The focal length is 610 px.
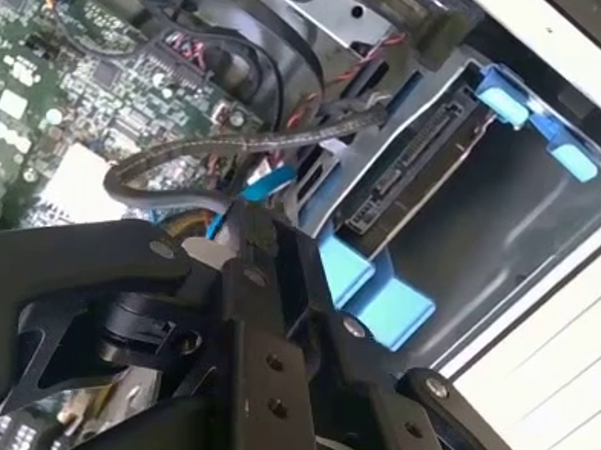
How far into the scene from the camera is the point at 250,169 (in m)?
0.304

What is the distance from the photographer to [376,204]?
21.5 centimetres

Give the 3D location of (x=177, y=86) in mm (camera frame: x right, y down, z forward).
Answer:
(-66, -74, 326)

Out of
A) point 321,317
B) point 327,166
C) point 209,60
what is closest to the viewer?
point 321,317

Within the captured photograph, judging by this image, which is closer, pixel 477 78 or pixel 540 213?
pixel 477 78

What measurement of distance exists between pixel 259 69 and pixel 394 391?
0.800 ft

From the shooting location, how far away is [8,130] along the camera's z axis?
1.099 feet

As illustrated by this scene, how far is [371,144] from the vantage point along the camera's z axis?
8.82 inches

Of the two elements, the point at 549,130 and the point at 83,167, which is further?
the point at 83,167

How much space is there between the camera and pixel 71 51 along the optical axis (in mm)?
318

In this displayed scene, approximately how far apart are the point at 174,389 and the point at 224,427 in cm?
3.4

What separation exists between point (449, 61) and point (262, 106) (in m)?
0.154

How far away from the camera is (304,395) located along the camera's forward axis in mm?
87

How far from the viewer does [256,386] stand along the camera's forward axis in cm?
8.3

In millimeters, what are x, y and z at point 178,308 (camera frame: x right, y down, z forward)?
(-22, 15, 106)

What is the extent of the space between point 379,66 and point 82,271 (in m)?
0.190

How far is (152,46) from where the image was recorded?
31.5cm

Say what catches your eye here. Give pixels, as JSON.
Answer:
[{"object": "dark disk wire", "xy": [216, 153]}]
